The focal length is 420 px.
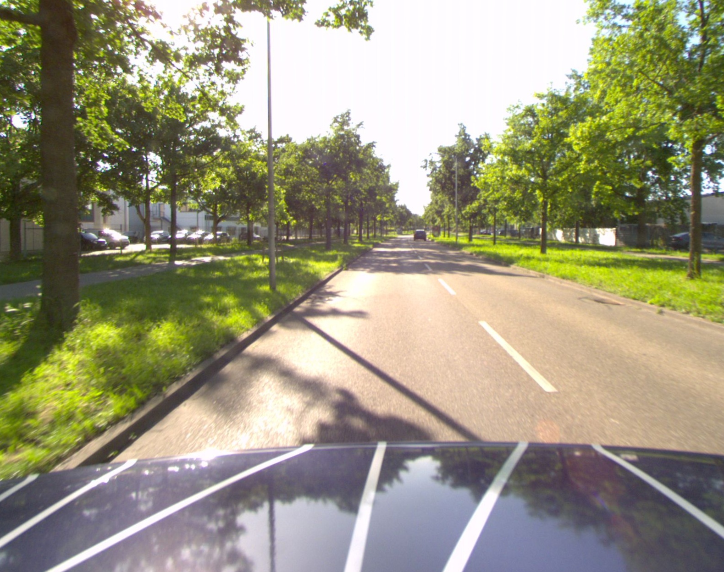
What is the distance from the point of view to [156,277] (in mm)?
13765

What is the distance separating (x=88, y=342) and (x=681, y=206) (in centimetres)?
3177

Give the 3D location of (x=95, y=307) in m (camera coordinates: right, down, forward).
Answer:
(-5.23, 0.37, 8.65)

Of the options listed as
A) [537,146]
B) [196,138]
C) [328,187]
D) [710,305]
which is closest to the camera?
[710,305]

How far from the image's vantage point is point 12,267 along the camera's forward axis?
16465 mm

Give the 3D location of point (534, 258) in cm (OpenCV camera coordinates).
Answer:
(804, -131, 1893)

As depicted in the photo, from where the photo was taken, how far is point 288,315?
8583 millimetres

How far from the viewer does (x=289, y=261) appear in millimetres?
19303

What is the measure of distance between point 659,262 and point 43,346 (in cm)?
1969

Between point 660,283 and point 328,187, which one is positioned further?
point 328,187

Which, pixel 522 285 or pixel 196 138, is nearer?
pixel 522 285

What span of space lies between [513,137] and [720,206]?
32.4 meters

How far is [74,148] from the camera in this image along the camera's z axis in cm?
1834

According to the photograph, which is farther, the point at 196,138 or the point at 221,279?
the point at 196,138

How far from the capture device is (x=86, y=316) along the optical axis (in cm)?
640

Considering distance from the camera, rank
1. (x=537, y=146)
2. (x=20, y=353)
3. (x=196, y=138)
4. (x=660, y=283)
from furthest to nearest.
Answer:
(x=196, y=138) → (x=537, y=146) → (x=660, y=283) → (x=20, y=353)

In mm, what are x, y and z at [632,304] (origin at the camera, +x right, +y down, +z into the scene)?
(5731, 361, 8624)

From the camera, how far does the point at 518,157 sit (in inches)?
731

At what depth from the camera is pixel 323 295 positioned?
11155mm

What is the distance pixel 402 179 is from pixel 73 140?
4108 centimetres

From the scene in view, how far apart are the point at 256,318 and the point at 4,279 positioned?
9813 millimetres

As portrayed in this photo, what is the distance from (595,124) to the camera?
1044 cm

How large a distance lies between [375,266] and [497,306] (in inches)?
427
